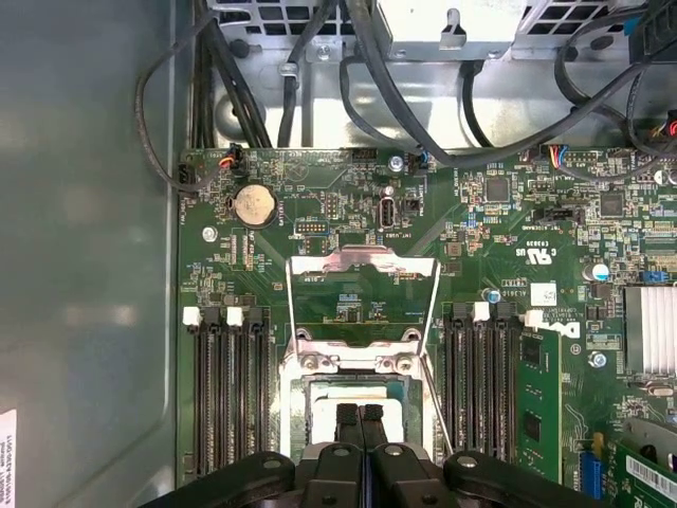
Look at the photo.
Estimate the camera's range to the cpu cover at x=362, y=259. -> about 20.7 centimeters
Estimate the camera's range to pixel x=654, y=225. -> about 21.0 centimeters
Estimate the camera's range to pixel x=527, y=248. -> about 21.1 centimeters
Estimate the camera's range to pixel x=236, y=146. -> about 20.1 centimeters
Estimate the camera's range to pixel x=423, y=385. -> about 20.7 centimeters
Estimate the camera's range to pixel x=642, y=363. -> about 19.7 centimeters
